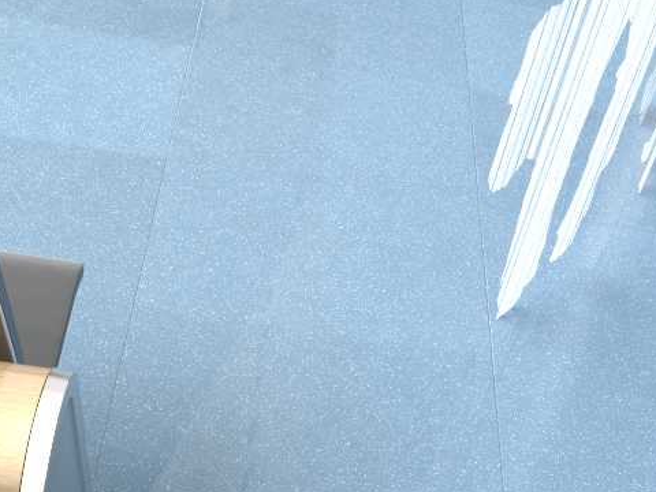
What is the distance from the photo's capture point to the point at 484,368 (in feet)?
8.06

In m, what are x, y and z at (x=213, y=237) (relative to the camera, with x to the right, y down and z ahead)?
(-0.25, -0.02, 2.63)

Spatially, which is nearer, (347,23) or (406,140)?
(406,140)

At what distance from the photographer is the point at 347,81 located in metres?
3.16

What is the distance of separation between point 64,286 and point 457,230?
45.4 inches

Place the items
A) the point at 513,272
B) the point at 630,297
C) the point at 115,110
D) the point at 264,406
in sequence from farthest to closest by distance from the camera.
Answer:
the point at 115,110 > the point at 630,297 > the point at 513,272 > the point at 264,406

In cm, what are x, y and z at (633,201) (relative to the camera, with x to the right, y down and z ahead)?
(75, -11, 297)

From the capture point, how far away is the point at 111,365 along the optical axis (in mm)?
2304

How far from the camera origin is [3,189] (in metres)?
2.63

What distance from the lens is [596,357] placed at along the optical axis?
8.31 feet

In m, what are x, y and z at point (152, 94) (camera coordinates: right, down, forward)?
(-0.43, -0.37, 2.98)

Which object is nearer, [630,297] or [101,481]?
[101,481]

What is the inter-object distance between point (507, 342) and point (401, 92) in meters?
0.90

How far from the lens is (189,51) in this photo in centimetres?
315

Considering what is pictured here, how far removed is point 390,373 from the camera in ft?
7.89

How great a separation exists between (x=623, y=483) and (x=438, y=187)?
0.89 metres

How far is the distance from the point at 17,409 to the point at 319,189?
65.6 inches

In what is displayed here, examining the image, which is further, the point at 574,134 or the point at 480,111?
the point at 480,111

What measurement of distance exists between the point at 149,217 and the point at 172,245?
0.10 meters

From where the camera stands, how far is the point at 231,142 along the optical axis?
289 centimetres

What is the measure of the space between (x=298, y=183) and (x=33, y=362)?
115 centimetres

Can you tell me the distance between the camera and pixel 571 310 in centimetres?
263

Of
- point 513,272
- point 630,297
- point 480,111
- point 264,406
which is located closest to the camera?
point 264,406
